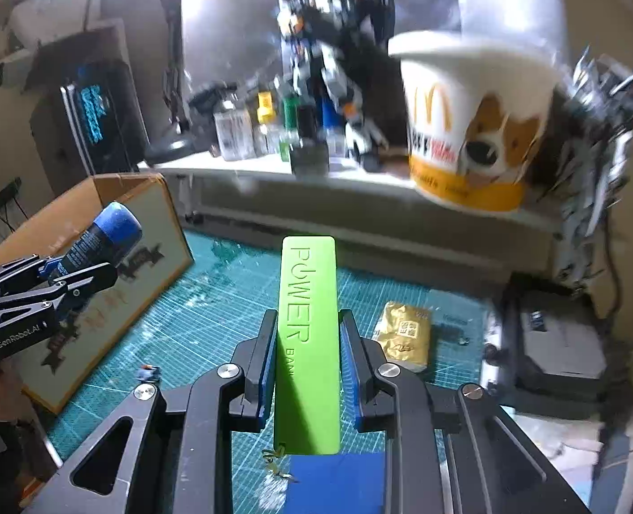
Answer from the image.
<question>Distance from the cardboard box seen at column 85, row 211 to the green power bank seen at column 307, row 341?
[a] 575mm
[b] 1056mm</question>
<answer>[a]</answer>
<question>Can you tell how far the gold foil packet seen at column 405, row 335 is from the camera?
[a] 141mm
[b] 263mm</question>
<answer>[b]</answer>
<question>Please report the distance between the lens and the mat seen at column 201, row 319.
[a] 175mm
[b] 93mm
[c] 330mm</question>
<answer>[c]</answer>
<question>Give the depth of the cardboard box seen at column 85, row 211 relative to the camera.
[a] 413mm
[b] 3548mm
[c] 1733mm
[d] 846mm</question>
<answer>[a]</answer>
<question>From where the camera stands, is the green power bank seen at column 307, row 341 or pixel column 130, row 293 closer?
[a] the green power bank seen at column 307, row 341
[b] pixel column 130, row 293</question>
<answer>[a]</answer>
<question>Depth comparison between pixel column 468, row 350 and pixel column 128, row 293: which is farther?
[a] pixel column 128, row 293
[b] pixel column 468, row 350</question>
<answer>[a]</answer>
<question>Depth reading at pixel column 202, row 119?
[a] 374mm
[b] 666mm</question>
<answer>[a]</answer>
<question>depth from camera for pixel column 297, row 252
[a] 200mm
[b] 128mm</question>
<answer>[b]</answer>
